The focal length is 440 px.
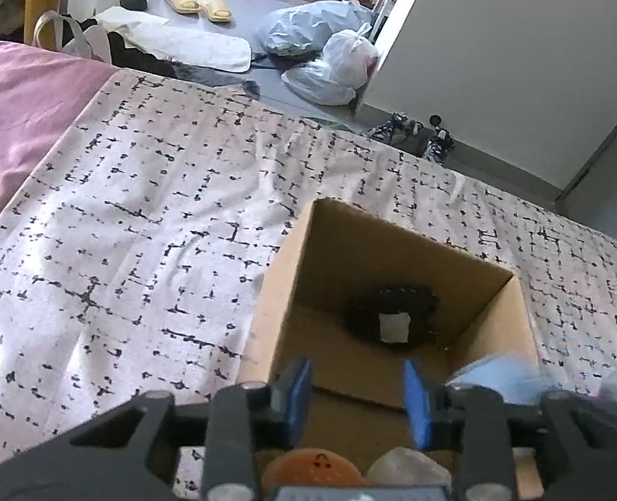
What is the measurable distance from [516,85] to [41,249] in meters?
1.476

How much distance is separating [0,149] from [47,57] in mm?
164

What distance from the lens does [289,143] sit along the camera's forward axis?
0.465m

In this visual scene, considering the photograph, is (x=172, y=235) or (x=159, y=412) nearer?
(x=159, y=412)

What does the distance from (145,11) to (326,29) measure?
81.2 cm

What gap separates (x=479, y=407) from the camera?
87 millimetres

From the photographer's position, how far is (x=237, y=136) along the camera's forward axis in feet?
1.469

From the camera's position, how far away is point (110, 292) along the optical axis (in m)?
0.292

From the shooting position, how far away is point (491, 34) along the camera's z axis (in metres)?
1.199

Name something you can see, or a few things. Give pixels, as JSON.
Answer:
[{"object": "open cardboard box", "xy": [277, 300]}]

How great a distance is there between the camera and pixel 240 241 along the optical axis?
362 mm

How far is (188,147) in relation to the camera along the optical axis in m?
0.422

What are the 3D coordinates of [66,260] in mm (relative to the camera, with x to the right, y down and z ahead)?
(-182, 6, 294)

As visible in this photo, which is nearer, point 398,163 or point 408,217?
point 408,217

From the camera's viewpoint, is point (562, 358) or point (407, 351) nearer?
point (407, 351)

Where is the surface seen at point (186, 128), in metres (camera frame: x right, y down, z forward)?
(-0.128, -0.126, 0.436)

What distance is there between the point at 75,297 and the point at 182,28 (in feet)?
5.211

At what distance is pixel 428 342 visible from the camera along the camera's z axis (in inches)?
12.95
